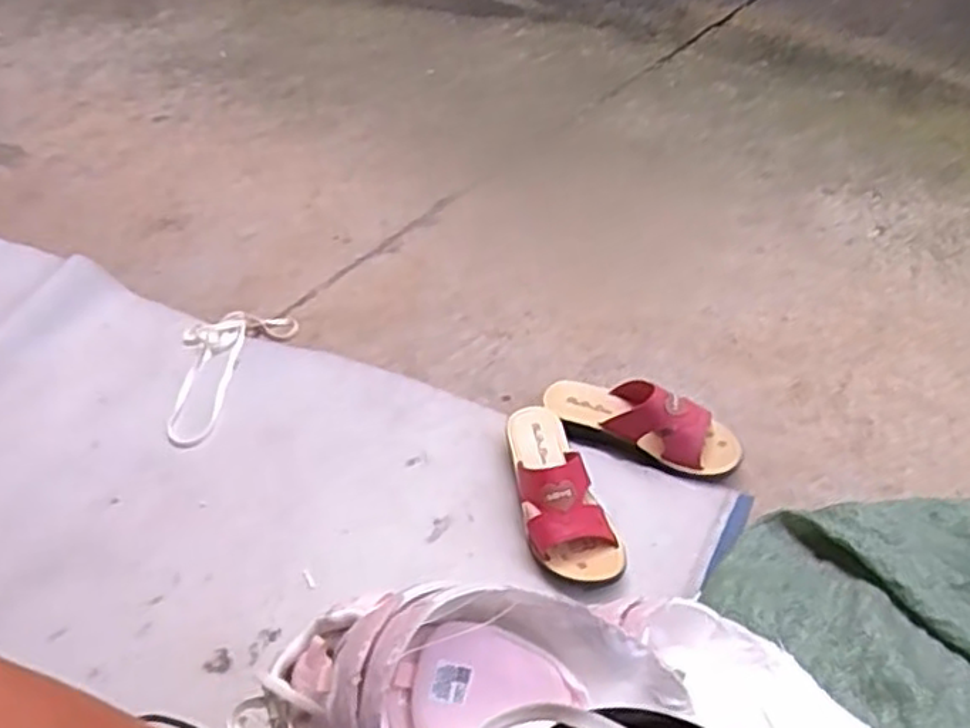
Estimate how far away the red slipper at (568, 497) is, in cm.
90.1
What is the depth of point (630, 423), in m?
0.914
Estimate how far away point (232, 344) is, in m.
1.105
